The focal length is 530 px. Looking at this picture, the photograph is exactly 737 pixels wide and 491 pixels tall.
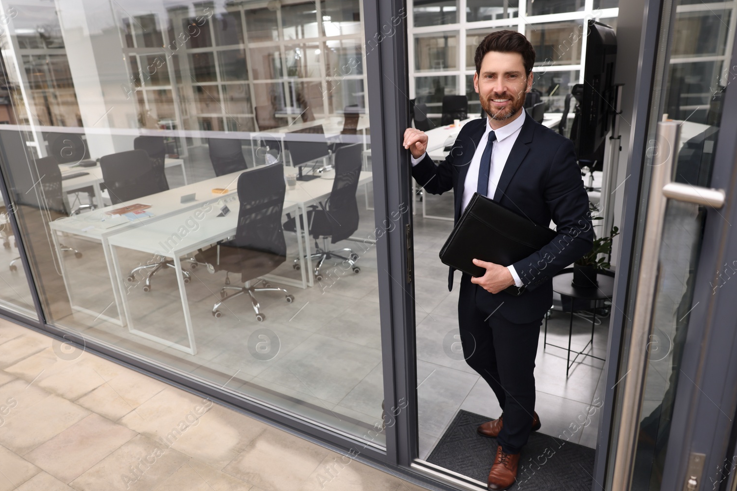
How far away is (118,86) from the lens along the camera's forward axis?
8.54 feet

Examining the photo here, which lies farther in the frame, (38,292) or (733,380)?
(38,292)

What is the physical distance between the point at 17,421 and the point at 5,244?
1565 millimetres

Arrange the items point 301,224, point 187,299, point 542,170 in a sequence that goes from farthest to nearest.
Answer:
1. point 187,299
2. point 301,224
3. point 542,170

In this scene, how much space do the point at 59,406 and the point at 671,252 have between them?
9.78 ft

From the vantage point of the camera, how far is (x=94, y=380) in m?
3.06

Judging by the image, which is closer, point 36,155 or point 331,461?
point 331,461

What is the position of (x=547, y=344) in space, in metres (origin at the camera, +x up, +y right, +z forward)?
(-0.59, 1.06, 3.15)

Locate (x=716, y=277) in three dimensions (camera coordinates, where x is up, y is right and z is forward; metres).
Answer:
(-0.06, 0.68, 1.04)

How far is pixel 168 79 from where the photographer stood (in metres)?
2.38

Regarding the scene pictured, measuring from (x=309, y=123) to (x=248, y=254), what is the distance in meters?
0.76

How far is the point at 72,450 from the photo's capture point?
2.49 metres

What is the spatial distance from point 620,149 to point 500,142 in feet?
7.47

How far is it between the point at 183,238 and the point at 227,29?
3.45ft

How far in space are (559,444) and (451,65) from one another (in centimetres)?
720

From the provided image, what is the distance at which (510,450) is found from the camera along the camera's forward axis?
215 centimetres

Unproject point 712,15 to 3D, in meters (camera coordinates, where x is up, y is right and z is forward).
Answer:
(0.51, 0.76, 1.19)

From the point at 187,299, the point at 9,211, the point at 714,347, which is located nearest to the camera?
the point at 714,347

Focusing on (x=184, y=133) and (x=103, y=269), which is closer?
(x=184, y=133)

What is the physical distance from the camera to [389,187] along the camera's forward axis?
1893mm

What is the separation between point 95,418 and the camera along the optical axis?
2.72 m

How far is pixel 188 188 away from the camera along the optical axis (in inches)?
99.8

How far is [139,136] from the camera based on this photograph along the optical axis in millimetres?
2638
